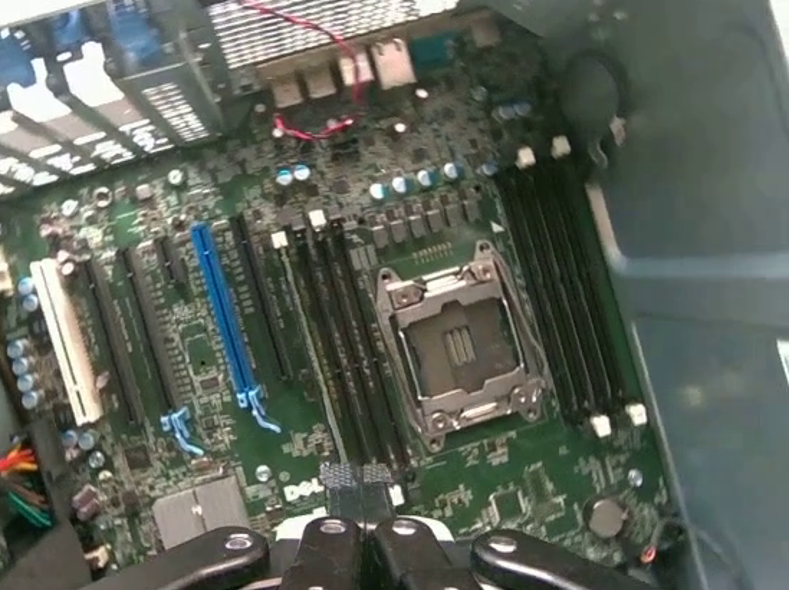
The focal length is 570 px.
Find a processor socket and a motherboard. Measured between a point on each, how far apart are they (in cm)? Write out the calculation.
Processor socket: pixel (459, 343), depth ≈ 31.0 cm
Motherboard: pixel (250, 309), depth ≈ 30.7 cm
Offset across the image ≈ 11.5 cm
Depth offset = 31.0 − 30.7 = 0.3 cm
Straight-line distance = √(offset across the image² + depth offset²) = √(11.5² + 0.3²) = 11.5 cm
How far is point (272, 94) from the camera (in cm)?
30.3
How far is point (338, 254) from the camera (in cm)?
30.7
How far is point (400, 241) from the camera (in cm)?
31.0
